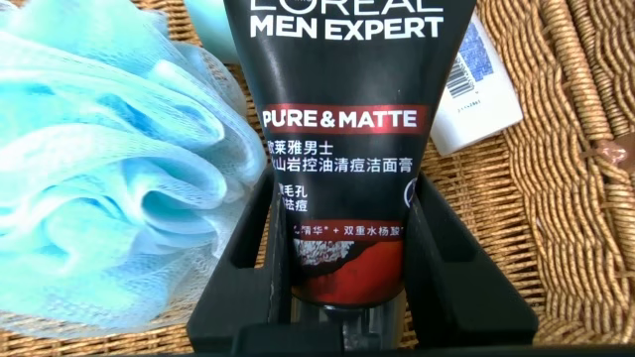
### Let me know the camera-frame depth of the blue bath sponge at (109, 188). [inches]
Close to 4.0 inches.

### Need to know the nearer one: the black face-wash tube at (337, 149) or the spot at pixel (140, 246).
Closer: the black face-wash tube at (337, 149)

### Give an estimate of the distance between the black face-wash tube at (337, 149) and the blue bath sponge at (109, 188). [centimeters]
Close to 7.3 centimeters.

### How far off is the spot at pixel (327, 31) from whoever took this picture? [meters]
I'd estimate 0.077 meters.

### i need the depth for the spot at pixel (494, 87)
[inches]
The camera is 7.3 inches from the spot at pixel (494, 87).

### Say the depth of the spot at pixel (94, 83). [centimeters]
Somewhere near 10.2 centimeters.

